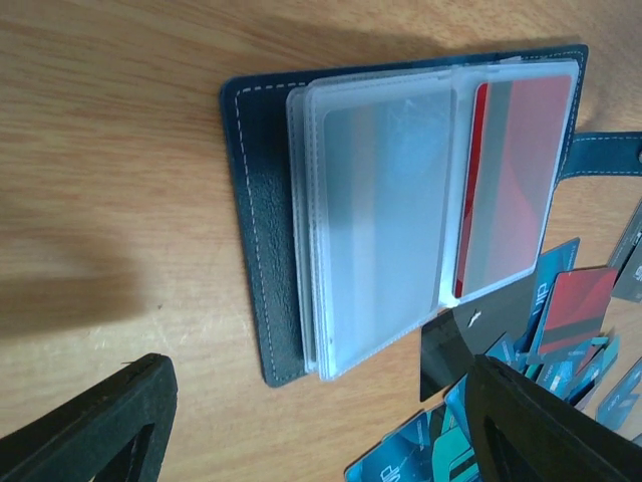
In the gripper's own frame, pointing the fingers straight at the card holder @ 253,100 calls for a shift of 1.8 cm to the left and 6.0 cm up.
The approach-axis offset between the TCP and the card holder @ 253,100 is 3.5 cm.
